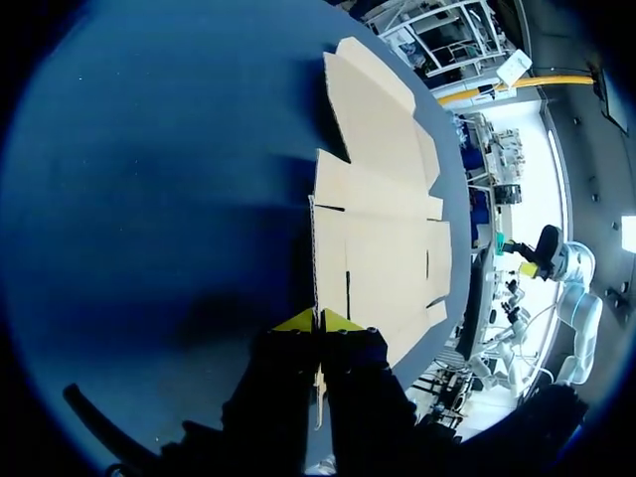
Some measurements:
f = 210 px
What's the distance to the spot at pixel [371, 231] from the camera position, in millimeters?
187 mm.
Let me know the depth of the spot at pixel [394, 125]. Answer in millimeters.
234 mm.
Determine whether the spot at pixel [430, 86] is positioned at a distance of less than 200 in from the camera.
Yep.
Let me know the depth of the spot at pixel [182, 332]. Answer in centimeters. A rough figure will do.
9 cm.
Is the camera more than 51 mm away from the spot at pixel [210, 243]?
Yep.
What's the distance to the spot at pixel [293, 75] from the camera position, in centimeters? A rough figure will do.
14 cm.
